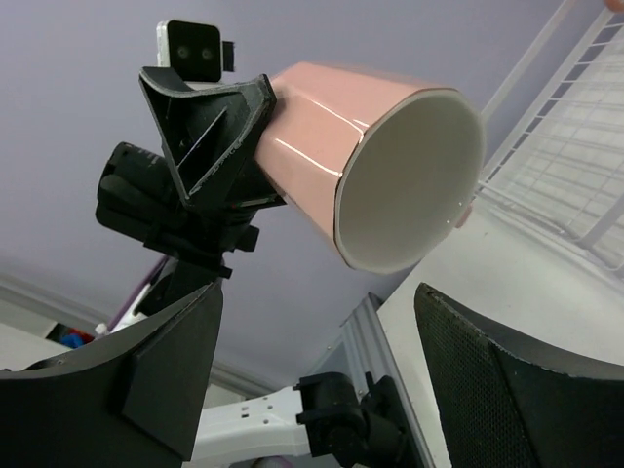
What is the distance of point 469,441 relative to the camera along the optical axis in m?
0.095

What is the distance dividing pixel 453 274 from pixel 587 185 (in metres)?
0.206

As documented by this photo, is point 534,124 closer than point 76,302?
Yes

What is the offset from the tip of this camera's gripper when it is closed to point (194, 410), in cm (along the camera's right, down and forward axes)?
(-3.7, 3.4, -3.3)

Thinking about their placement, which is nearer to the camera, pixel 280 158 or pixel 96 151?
pixel 280 158

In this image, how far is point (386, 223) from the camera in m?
0.180

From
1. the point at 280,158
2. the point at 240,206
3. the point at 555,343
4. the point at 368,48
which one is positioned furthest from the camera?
the point at 368,48

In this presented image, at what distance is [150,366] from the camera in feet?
0.286

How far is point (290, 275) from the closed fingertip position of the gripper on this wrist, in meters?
0.554

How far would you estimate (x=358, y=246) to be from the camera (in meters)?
0.166

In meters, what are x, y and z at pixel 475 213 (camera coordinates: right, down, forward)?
(0.245, -0.043, 0.602)

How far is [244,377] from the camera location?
2.545 ft

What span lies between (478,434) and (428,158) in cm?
12.0

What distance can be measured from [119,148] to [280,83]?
0.170 meters

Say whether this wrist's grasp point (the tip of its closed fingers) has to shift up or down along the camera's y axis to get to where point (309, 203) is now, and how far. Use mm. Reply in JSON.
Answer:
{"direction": "up", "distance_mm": 33}

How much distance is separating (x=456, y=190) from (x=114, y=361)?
0.156 m

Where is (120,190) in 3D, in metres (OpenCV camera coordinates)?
(-0.150, -0.037, 0.286)

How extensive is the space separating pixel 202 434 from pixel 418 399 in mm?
278

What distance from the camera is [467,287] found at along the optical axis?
538 mm

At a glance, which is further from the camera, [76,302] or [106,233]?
[76,302]

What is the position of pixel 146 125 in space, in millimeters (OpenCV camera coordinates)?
(-252, -167, 554)

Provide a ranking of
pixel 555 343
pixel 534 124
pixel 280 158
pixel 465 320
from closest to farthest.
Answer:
pixel 465 320
pixel 280 158
pixel 555 343
pixel 534 124

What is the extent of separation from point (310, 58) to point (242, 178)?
1.254 feet

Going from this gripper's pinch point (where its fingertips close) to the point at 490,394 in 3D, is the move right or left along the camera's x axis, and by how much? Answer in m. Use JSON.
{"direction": "right", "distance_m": 0.038}

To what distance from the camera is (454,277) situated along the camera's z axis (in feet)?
1.866

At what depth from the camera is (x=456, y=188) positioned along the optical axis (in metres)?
0.180

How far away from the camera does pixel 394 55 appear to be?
1.799ft
